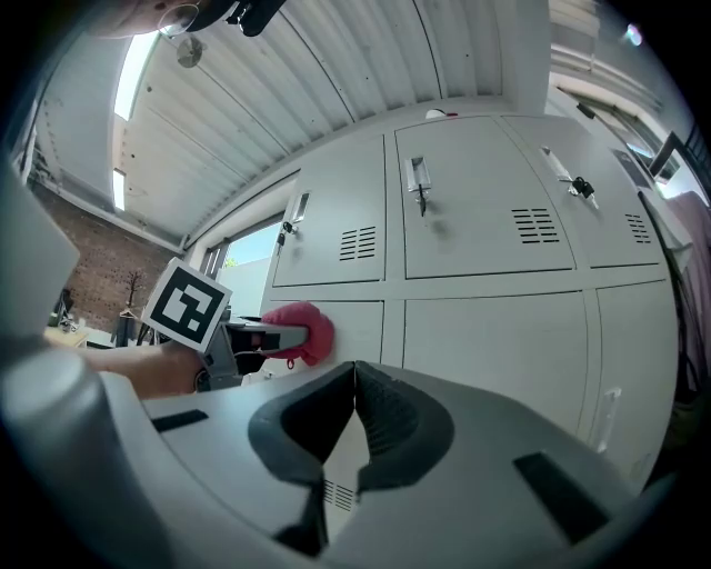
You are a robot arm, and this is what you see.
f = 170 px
farther target (the spot at pixel (419,232), the spot at pixel (456,361)): the spot at pixel (419,232)
the cloth at (320,332) z-depth: 24.2 cm
the spot at pixel (402,148) vs the spot at pixel (221,200) farther: the spot at pixel (221,200)
depth of the spot at pixel (482,281): 19.0 cm
the spot at pixel (257,211) camera range: 175.5 cm
depth at the spot at pixel (283,148): 128.9 cm
point-to-point distance the spot at pixel (402,148)–the cloth at (320,332): 43.1 cm
